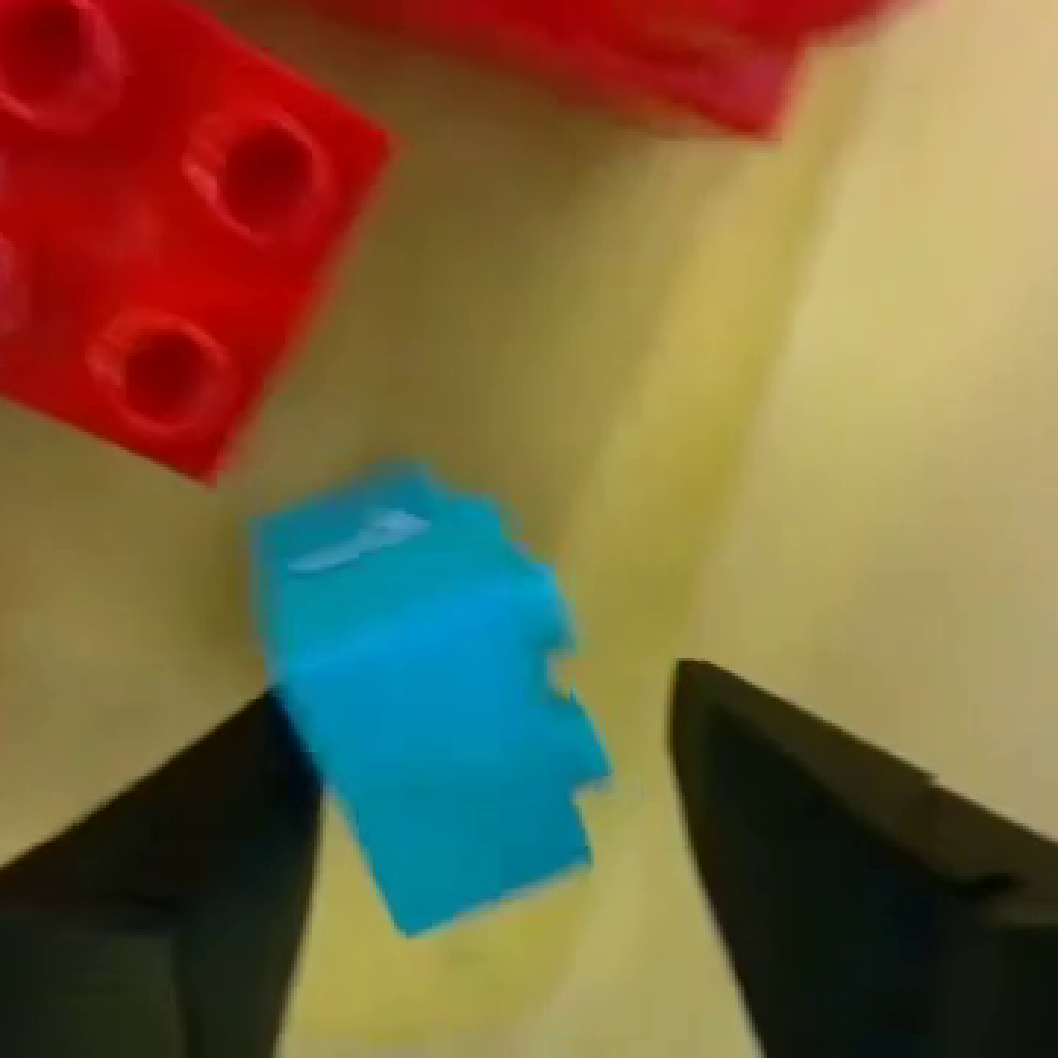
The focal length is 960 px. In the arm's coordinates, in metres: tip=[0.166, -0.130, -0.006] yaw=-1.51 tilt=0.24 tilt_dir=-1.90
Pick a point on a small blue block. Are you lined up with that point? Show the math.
Small blue block: at (430, 706)
Where the gripper would land: (501, 704)
Offset right in the picture ~ -0.014 m
Offset up in the picture ~ 0.017 m
Picture right, in the arm's axes = (cos(yaw), sin(yaw)) = (cos(-1.51), sin(-1.51)) = (0.061, -0.998)
Picture up, in the arm's axes = (-sin(yaw), cos(yaw)) = (0.998, 0.061)
Move = offset right * picture right + offset up * picture up = -0.014 * (0.061, -0.998) + 0.017 * (0.998, 0.061) = (0.016, 0.015) m
Goal = tip + move = (0.166, -0.130) + (0.016, 0.015) = (0.182, -0.115) m
Distance to move = sqrt(0.016**2 + 0.015**2) = 0.022 m
Lined up (within 0.02 m)? 0.022 >= 0.02, so no
